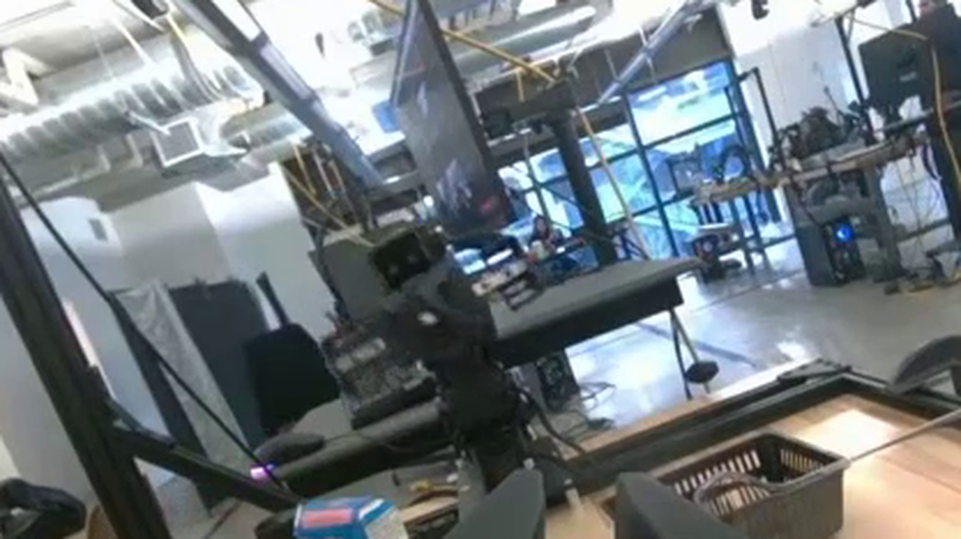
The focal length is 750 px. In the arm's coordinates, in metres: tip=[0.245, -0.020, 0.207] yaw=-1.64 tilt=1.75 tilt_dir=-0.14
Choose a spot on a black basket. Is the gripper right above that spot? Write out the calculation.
Black basket: at (791, 519)
Where the gripper would land: below the picture
Error right in the picture ≈ 0.113 m
Error up in the picture ≈ 0.380 m
Picture right, in the arm's axes = (cos(yaw), sin(yaw)) = (cos(-1.64), sin(-1.64)) = (-0.069, -0.998)
Picture up, in the arm's axes = (-sin(yaw), cos(yaw)) = (0.998, -0.069)
Move = error right × picture right + error up × picture up = 0.113 × (-0.069, -0.998) + 0.380 × (0.998, -0.069) = (0.371, -0.139) m
Target = tip + move = (0.245, -0.020) + (0.371, -0.139) = (0.616, -0.159) m
Length of the move = √(0.371² + (-0.139)²) = 0.396 m
Lined up (within 0.02 m)? 0.396 ≥ 0.02, so no
